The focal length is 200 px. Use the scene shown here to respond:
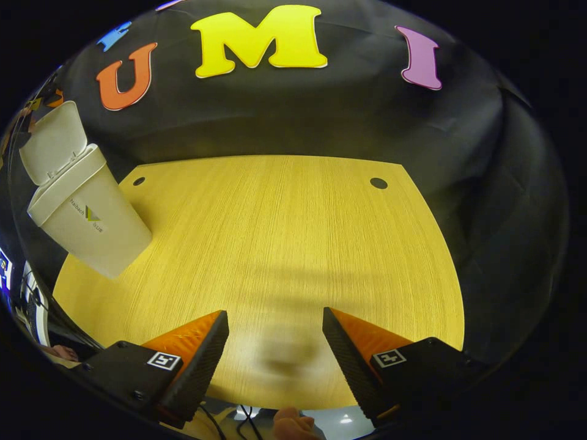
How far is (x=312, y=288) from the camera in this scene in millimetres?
323

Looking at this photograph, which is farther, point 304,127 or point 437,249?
point 304,127

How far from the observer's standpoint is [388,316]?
0.280 meters

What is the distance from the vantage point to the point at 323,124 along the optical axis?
1.650 ft

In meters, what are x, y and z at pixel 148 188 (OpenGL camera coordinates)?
(-0.472, 0.124, -0.511)

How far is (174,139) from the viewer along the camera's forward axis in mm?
523

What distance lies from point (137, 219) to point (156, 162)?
1.400ft

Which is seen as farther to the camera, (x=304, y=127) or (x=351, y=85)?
(x=304, y=127)

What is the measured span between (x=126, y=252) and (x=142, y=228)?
73 millimetres

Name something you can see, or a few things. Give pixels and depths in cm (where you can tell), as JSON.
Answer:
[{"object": "wooden desktop", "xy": [281, 244], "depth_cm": 38.6}, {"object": "desktop garbage bin", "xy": [88, 226]}]

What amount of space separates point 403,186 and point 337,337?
1.853ft

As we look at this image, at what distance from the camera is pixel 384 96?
39.7 cm

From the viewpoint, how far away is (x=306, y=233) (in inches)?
16.04

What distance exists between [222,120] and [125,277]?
545 mm

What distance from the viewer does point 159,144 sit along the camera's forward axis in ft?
1.749

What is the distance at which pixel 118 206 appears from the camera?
0.263m

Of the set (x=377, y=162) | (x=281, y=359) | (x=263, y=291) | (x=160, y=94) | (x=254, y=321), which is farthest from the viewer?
(x=377, y=162)

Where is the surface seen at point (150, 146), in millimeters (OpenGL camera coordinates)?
(-515, 316, -528)
